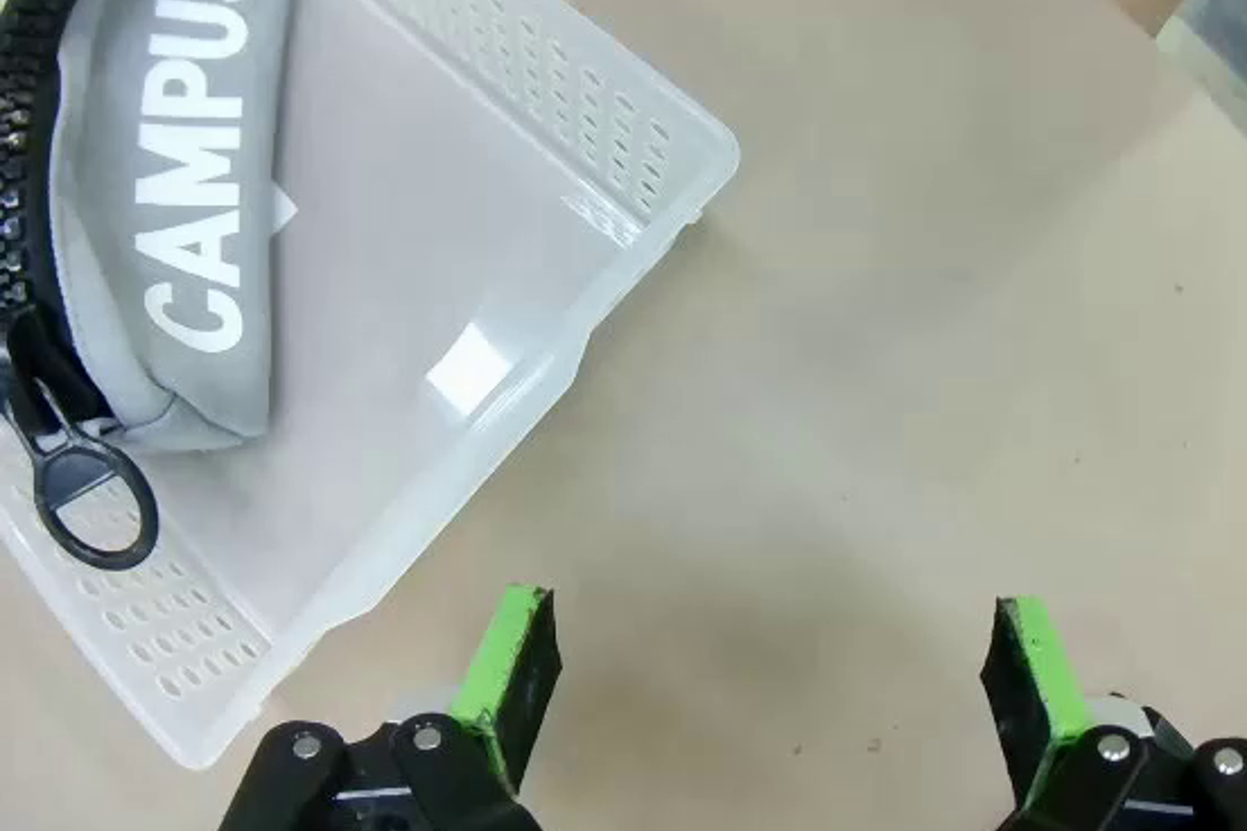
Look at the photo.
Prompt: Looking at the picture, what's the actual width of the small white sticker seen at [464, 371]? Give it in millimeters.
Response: About 24 mm

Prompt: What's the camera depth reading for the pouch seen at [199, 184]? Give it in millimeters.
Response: About 231 mm

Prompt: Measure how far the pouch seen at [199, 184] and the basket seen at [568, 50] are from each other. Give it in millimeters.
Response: About 137 mm

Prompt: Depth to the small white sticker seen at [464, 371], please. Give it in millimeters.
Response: About 257 mm

